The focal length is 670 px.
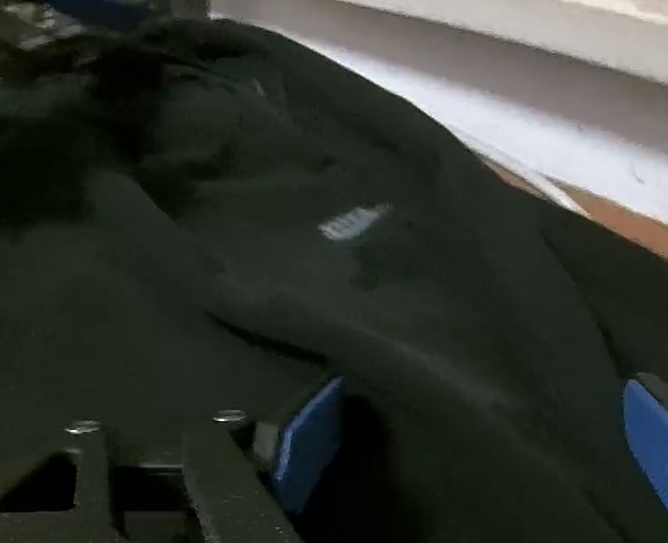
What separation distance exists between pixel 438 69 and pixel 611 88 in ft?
0.414

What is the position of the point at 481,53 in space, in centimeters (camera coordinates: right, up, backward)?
(8.8, 13.4, -39.4)

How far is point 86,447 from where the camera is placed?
8.9cm

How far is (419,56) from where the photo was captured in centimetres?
43.4

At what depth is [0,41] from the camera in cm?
21.1

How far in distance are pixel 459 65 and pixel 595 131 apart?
104 mm

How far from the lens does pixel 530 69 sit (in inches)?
14.60

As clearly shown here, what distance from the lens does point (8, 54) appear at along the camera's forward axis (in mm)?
216

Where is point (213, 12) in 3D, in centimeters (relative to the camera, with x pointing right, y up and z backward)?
(-12.0, 23.6, -59.3)

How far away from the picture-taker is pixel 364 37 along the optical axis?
467 millimetres

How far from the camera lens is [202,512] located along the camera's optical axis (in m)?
0.076

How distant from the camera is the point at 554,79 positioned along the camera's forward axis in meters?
0.360

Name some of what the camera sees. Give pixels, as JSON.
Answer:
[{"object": "black garment", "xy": [255, 255]}]
